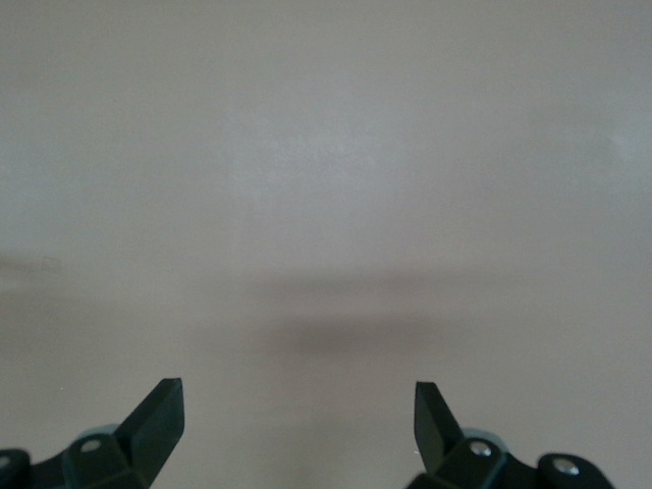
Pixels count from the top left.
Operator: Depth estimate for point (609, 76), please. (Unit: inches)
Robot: 21.8 inches
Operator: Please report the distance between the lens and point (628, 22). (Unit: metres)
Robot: 0.546 metres
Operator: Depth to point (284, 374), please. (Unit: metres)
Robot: 0.605 metres
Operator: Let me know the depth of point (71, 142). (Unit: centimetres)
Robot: 57.5 centimetres
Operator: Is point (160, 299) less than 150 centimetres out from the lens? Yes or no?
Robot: yes
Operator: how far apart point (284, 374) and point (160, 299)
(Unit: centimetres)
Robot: 22.1 centimetres
